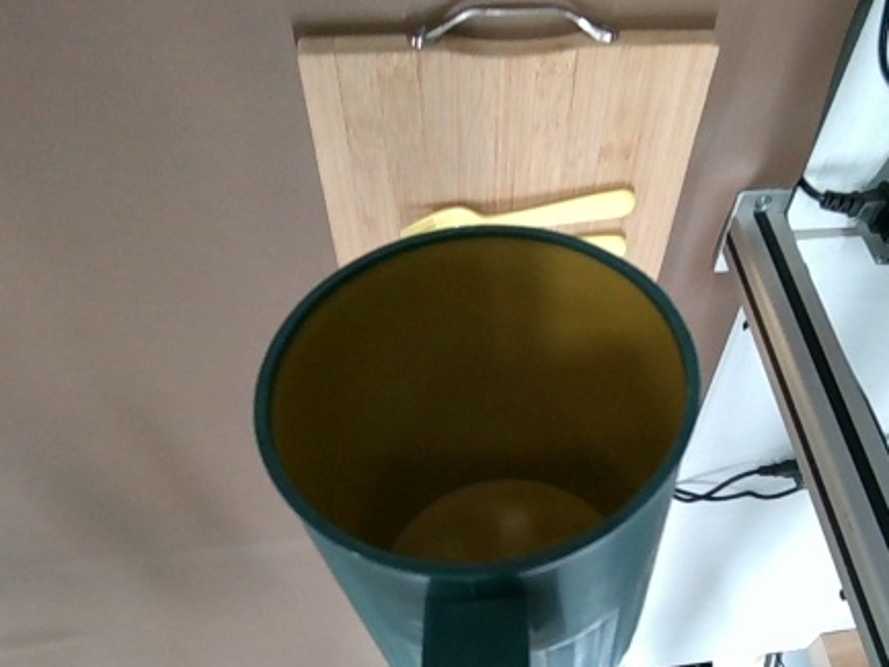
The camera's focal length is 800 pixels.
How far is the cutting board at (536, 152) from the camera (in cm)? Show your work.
True size ≈ 23.5 cm
Opposite edges: (317, 152), (688, 152)
Size in the image = 688 - 317 = 371 px
Depth = focal length × true size / size in the image = 800 × 23.5 / 371 = 50.7 cm
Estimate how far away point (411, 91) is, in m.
0.452
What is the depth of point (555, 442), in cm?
22.1
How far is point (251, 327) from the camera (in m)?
0.621
